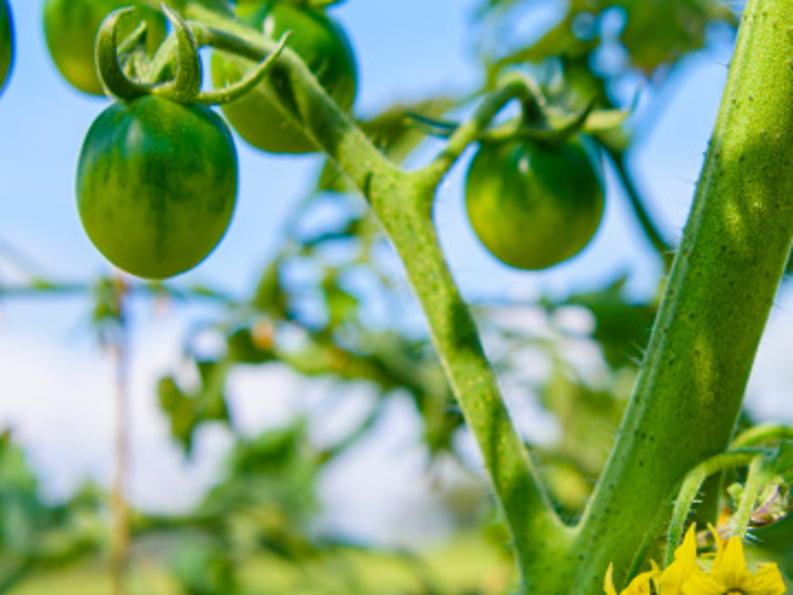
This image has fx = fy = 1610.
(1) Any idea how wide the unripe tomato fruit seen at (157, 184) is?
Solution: 0.9 inches
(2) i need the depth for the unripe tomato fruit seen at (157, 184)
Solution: 8.0 inches
